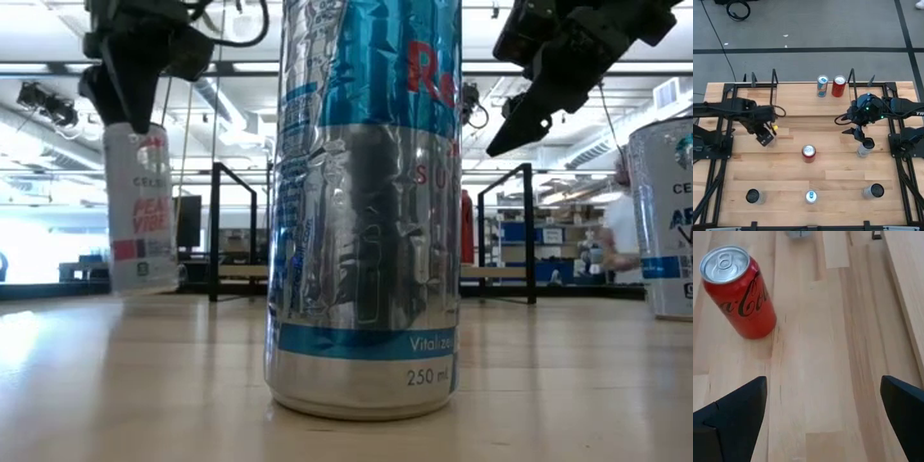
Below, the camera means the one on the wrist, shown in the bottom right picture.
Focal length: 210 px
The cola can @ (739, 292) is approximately 6.0 cm in width.
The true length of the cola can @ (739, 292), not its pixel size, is 12.8 cm.
